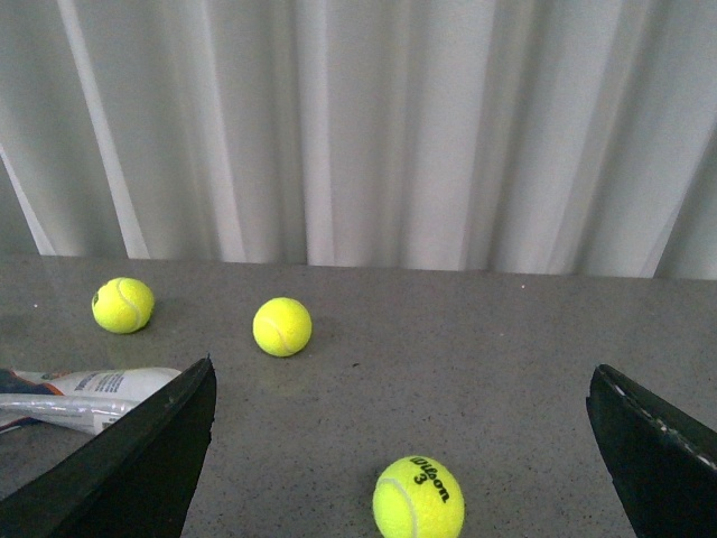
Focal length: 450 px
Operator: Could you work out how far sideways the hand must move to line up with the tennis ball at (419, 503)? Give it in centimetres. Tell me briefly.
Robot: Close to 3 centimeters to the right.
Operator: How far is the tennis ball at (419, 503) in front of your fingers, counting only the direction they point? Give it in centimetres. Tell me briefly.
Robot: Approximately 11 centimeters.
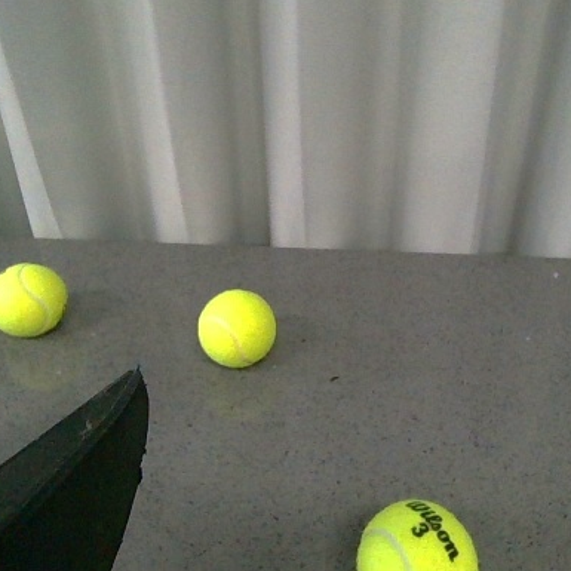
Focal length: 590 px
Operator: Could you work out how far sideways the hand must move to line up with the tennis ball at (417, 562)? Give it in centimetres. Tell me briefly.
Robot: Close to 3 centimeters to the right.
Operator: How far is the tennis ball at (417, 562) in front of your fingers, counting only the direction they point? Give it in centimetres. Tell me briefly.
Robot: Approximately 11 centimeters.
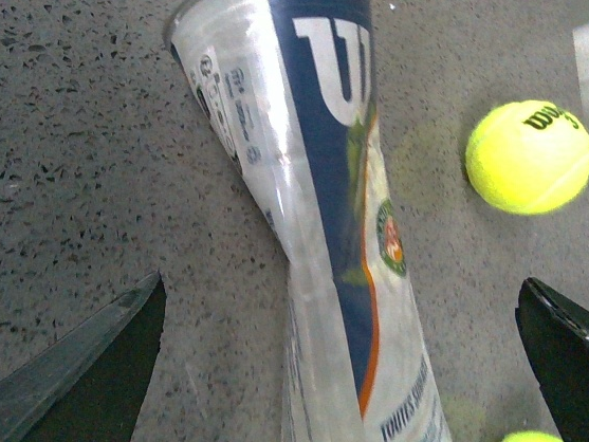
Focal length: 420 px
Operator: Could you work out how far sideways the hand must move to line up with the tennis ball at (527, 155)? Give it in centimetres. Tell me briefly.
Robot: Close to 11 centimeters to the right.
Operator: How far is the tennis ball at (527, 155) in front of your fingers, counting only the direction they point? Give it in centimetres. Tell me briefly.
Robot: Approximately 13 centimeters.
